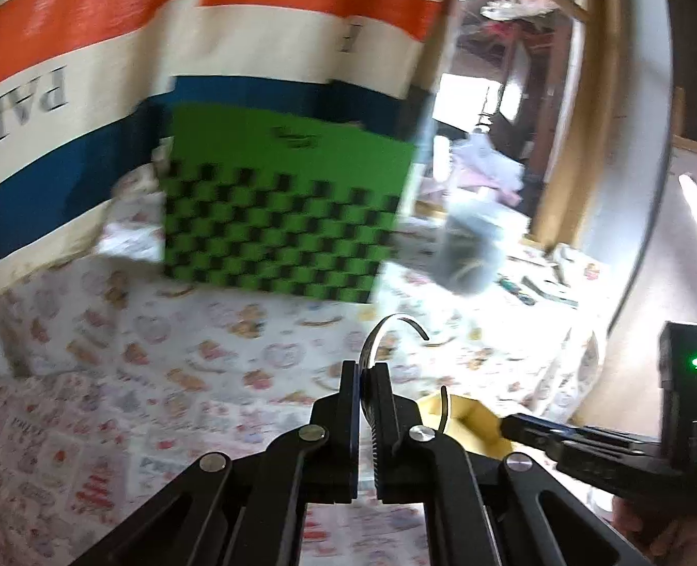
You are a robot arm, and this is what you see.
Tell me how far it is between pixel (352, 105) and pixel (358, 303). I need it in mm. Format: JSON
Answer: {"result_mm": 196}
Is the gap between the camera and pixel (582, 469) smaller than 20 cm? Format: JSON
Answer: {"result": true}
